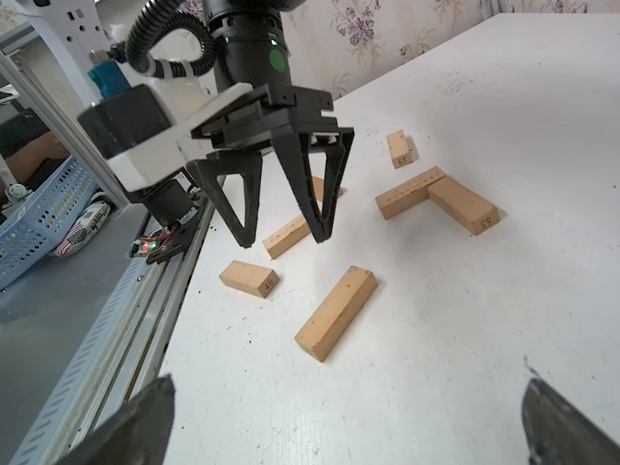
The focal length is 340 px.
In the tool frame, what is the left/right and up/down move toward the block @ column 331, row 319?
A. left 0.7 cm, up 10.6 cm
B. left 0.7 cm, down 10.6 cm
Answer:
B
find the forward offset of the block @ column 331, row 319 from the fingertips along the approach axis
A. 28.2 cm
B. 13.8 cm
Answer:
B
